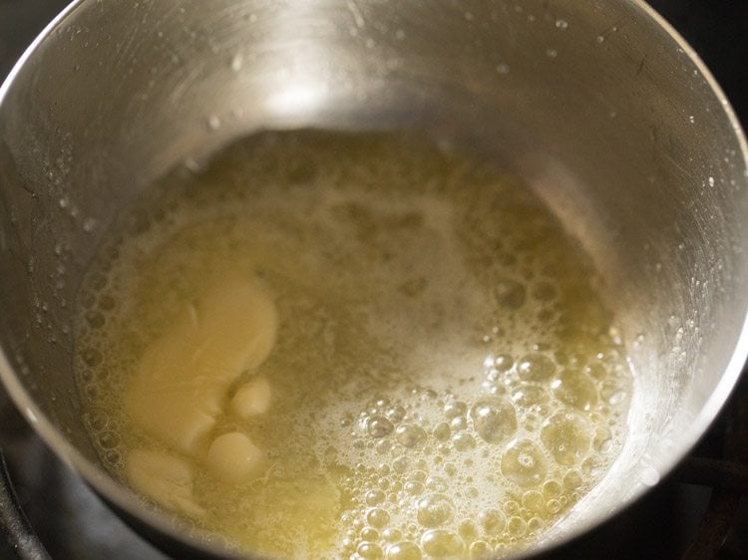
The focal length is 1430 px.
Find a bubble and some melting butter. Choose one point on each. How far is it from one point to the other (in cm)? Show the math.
Bubble: at (565, 437), depth ≈ 35.1 cm
Melting butter: at (350, 354), depth ≈ 36.4 cm
Difference across the image ≈ 5.7 cm
Depth difference = 36.4 - 35.1 = 1.3 cm
Distance = √(difference across the image² + depth difference²) = √(5.7² + 1.3²) = 5.8 cm
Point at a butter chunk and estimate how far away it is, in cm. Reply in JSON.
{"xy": [200, 362], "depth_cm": 35.7}
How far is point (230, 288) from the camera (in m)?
0.374
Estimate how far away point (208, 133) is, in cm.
40.2
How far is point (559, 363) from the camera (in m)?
0.366
